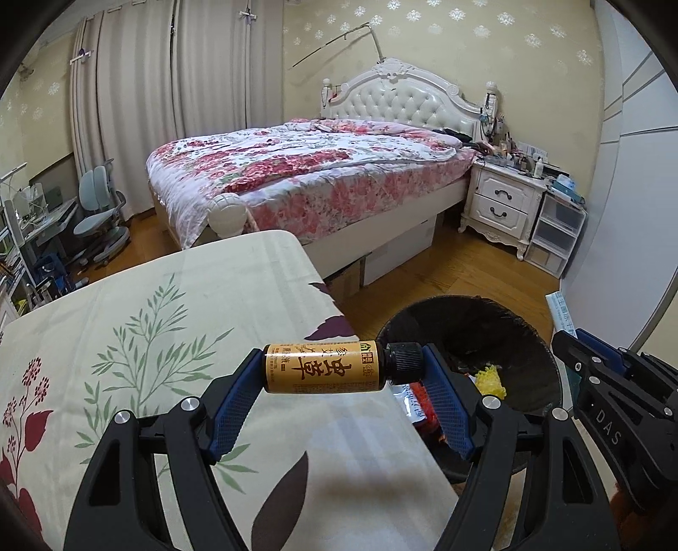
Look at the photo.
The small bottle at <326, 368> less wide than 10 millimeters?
No

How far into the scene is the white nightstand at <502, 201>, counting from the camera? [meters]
1.406 meters, roughly.

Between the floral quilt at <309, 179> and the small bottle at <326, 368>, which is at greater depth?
The floral quilt is the more distant one.

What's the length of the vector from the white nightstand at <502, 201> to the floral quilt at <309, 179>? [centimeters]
It's about 137.6 centimeters.

